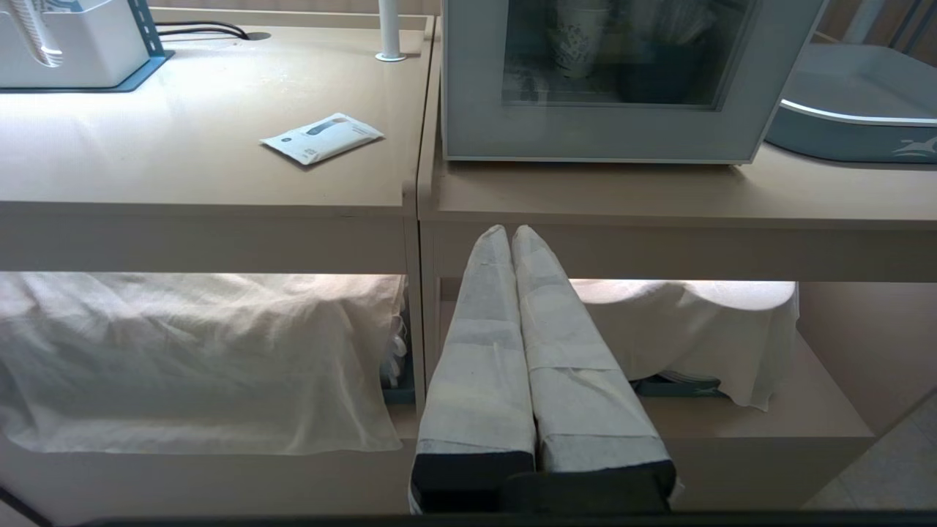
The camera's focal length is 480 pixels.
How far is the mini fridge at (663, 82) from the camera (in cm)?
52.4
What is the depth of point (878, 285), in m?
0.88
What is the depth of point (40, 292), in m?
0.82
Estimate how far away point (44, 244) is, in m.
0.53
